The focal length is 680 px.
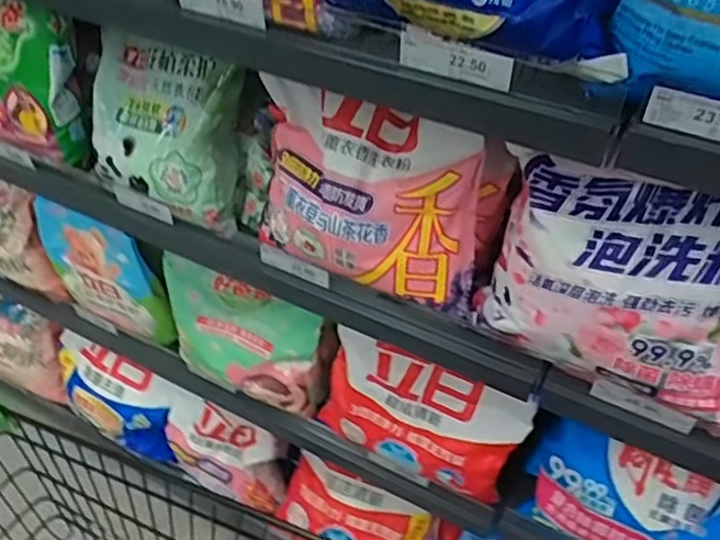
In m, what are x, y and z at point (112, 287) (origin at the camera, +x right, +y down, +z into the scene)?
(-0.418, 0.029, 1.147)

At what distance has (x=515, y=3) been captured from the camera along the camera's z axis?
51.5 centimetres

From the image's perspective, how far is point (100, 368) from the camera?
1.417 metres

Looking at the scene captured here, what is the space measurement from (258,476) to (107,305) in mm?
446

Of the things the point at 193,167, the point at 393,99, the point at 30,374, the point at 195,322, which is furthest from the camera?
the point at 30,374

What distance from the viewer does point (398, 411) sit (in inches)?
38.12

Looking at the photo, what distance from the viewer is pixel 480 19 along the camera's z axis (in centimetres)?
52.7

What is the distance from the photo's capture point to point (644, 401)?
72.3cm

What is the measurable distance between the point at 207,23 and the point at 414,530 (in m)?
0.924

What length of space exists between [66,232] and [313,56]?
66.7 cm

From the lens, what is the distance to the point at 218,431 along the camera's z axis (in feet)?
4.272

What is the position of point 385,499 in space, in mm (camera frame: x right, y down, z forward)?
(45, 408, 1216)

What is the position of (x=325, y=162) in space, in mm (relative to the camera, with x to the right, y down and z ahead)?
(-38, -116, 743)

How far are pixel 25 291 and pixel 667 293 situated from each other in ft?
3.851

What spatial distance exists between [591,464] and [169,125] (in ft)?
2.285

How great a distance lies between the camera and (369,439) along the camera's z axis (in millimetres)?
1015

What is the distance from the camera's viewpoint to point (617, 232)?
0.655m

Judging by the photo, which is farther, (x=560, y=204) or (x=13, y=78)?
(x=13, y=78)

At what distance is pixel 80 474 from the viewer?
83.1 cm

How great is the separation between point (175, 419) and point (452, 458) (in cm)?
62.5

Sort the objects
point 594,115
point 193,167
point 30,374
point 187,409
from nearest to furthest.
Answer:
point 594,115 < point 193,167 < point 187,409 < point 30,374

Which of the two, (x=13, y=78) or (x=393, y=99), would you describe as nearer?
(x=393, y=99)
